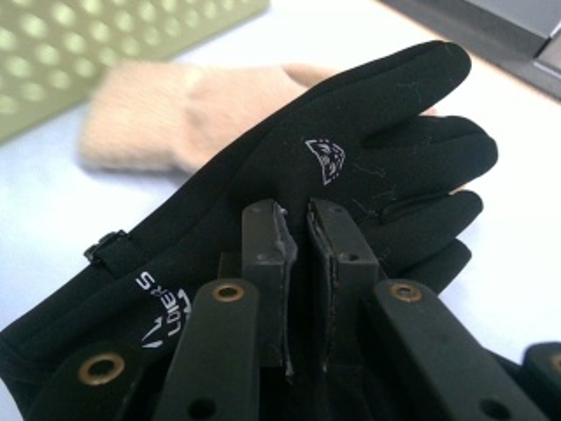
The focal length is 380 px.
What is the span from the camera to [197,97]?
0.195m

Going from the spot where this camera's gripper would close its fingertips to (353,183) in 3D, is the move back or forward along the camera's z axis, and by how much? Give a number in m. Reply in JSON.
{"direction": "forward", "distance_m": 0.033}

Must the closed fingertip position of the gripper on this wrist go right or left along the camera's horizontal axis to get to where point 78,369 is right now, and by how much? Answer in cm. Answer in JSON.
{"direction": "left", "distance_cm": 3.3}

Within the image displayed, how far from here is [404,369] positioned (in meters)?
0.059

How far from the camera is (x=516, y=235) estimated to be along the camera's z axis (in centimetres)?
19.7

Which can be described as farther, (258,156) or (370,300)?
(258,156)

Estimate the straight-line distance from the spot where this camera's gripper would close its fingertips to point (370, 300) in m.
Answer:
0.043

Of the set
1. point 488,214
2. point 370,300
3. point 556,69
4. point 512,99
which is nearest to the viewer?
point 370,300

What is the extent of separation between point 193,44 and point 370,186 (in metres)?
0.172

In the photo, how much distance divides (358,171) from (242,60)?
145mm

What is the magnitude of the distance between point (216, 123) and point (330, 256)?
0.408ft

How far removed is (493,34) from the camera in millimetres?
1315

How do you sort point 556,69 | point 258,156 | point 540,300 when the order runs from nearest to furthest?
point 258,156
point 540,300
point 556,69

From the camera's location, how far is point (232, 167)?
0.424ft

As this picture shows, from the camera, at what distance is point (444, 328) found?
0.208 feet

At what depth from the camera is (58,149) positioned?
20.1cm

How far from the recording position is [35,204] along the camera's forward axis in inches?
7.18

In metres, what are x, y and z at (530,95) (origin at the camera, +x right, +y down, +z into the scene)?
(0.163, -0.075, 0.257)

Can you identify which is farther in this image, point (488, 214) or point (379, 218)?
point (488, 214)

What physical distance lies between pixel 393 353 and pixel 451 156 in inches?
4.93

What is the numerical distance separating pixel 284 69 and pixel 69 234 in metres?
0.140

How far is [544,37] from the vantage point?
125.9cm

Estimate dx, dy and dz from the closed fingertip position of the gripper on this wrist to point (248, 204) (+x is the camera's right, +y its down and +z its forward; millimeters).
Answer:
(-13, -8, 12)

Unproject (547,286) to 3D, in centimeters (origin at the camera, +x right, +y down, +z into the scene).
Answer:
(12.4, 3.6, 18.4)

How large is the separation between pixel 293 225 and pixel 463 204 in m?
0.094

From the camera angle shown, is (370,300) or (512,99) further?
(512,99)

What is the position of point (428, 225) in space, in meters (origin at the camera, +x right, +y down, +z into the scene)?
(0.062, 0.006, 0.162)
